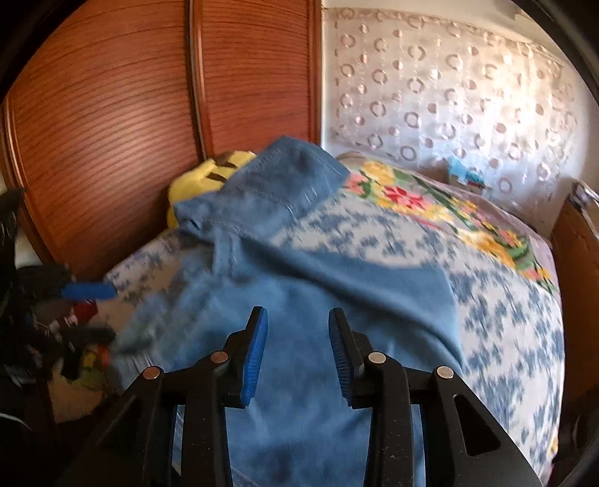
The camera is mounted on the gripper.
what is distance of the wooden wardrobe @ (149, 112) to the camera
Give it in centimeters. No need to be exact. Depth: 53 cm.
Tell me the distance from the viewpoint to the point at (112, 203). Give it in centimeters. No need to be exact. The point at (112, 203) sits about 56 cm away.
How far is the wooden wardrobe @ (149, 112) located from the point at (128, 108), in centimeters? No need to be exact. It's about 8 cm.
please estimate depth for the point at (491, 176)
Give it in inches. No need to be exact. Close to 57 in.
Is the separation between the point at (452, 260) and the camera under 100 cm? yep
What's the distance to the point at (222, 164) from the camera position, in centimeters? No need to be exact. 81 cm from the camera.
